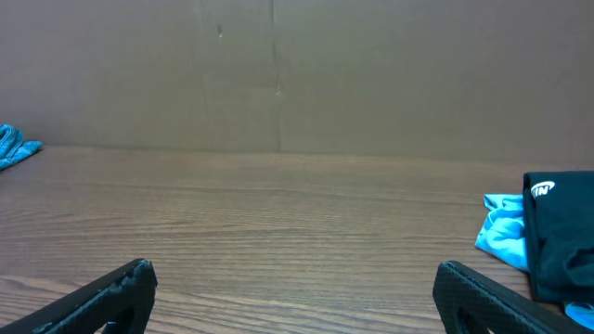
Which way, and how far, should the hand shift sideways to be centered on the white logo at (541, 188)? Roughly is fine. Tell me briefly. 29 cm to the right, approximately.
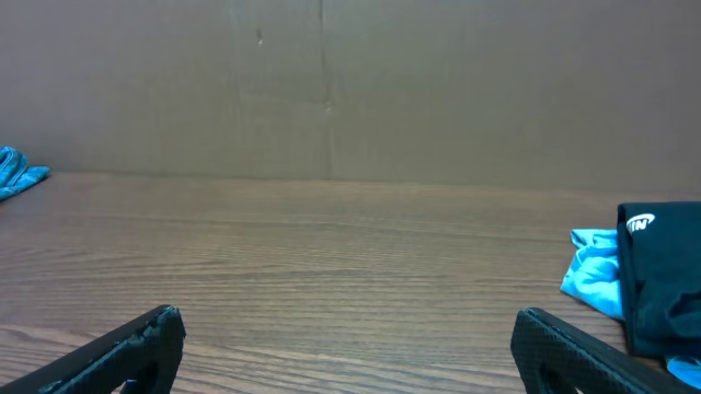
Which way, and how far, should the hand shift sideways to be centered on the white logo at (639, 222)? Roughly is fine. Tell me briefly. 29 cm to the right, approximately.
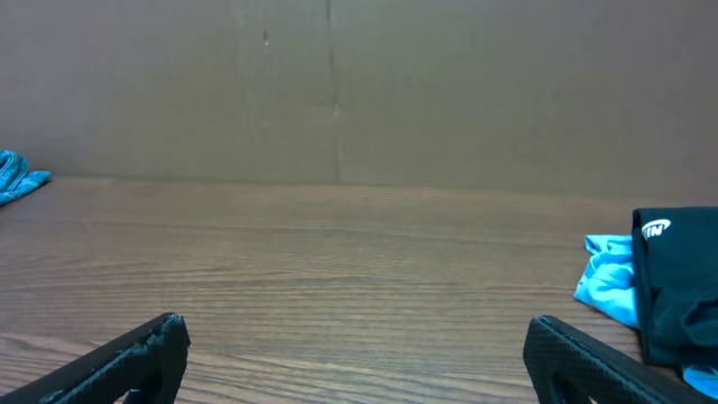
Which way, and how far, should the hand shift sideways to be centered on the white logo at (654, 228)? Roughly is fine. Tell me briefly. 29 cm to the right, approximately.
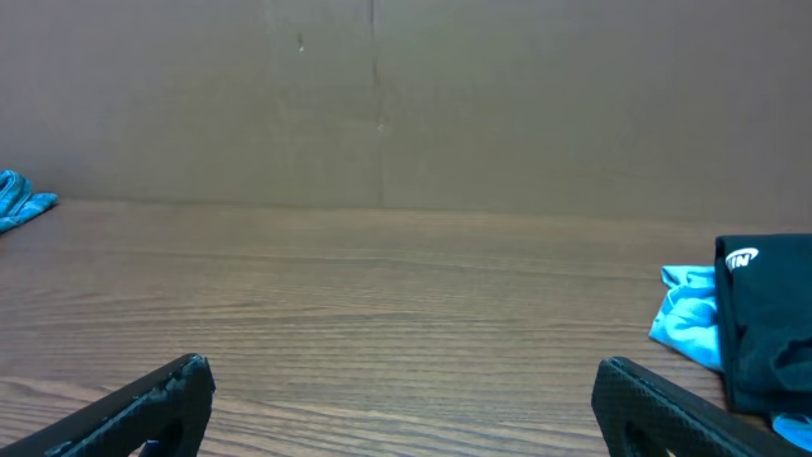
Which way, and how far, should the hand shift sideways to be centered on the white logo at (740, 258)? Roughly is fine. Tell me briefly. 29 cm to the right, approximately.
